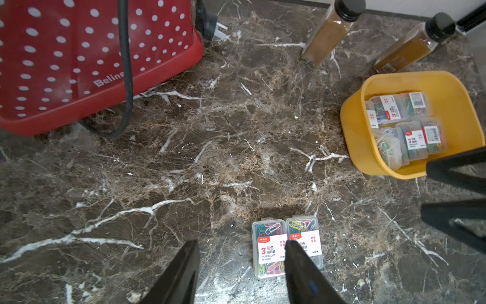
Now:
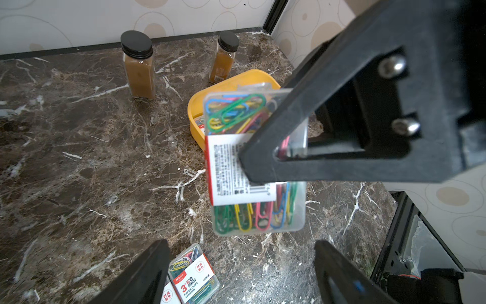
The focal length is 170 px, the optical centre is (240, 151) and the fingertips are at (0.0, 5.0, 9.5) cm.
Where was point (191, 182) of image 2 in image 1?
[322, 160]
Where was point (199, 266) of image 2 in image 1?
[313, 238]
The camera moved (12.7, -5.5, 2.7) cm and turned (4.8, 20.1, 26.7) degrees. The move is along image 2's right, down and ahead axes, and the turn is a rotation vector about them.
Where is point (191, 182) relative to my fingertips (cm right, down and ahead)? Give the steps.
Match in image 1: (322, 160)
Lens distortion: small
With the camera's turn undone = (322, 160) rotated by (-4.8, -20.1, -26.7) degrees = (258, 151)
Disparity in x = 258 - 191 = 67 px
Pixels from centre = 258 - 240 = 18 px
Depth = (focal length · move right - pixels from centre · move ahead) / disparity = (170 · 12.7 - 18 · 2.7) / 67 = (2159 - 48.6) / 67 = 2110.4 / 67 = 31.5 cm
Right of the camera ≈ -9.1 cm
Down from the camera ≈ 5.3 cm
Offset = (right, down, depth) - fingertips = (-9.1, 5.3, 31.5) - (0.0, 5.0, 9.5) = (-9.1, 0.3, 22.0) cm
Would closing now pinch that exact spot? no
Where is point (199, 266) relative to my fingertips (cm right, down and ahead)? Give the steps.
Match in image 1: (313, 238)
Lens distortion: small
With the camera's turn undone = (313, 238) rotated by (-4.8, -20.1, -26.7) degrees = (284, 219)
Disparity in x = 284 - 199 = 85 px
Pixels from centre = 284 - 240 = 44 px
Depth = (focal length · move right - pixels from centre · move ahead) / disparity = (170 · 12.7 - 44 · 2.7) / 85 = (2159 - 118.8) / 85 = 2040.2 / 85 = 24.0 cm
Right of the camera ≈ -5.8 cm
Down from the camera ≈ 15.1 cm
Offset = (right, down, depth) - fingertips = (-5.8, 15.1, 24.0) - (0.0, 5.0, 9.5) = (-5.8, 10.1, 14.5) cm
Would closing now pinch that exact spot? no
